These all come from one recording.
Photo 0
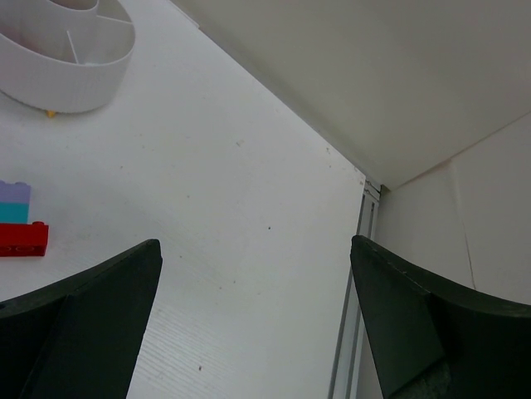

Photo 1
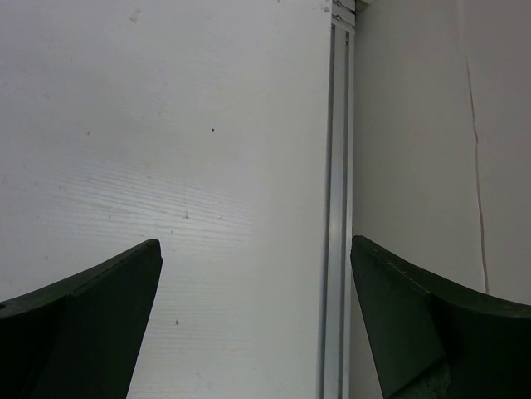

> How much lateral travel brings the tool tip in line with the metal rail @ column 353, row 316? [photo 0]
141 mm right.
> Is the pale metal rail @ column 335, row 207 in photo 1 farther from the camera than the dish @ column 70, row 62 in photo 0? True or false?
True.
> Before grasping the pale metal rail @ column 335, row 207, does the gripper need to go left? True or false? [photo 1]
False.
